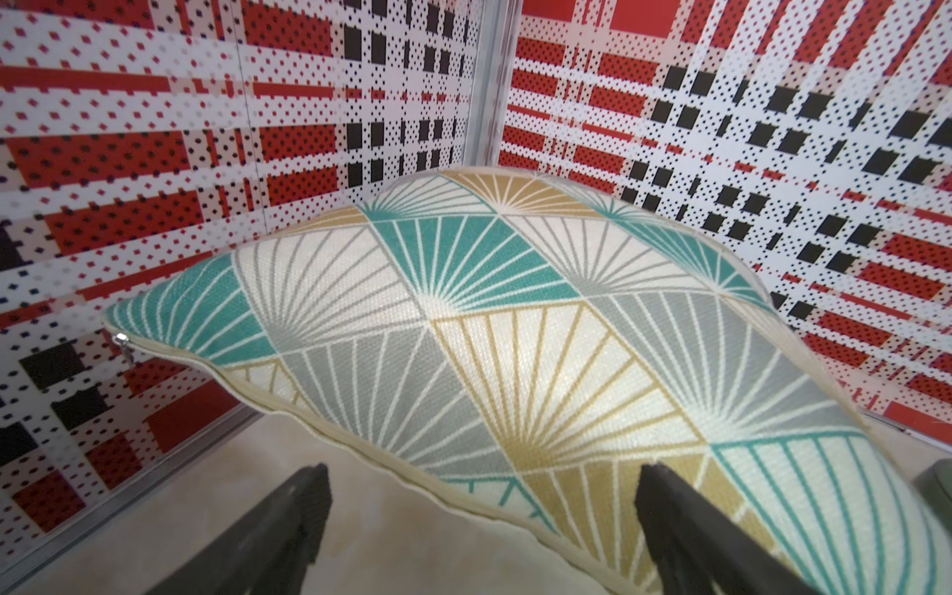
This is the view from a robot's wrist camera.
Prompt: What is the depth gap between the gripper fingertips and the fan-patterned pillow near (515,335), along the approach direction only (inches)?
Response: 2.6 inches.

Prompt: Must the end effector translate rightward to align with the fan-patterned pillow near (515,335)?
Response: Yes.

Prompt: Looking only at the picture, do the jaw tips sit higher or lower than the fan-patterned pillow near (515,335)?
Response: Lower.

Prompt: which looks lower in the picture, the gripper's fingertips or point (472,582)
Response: Point (472,582).

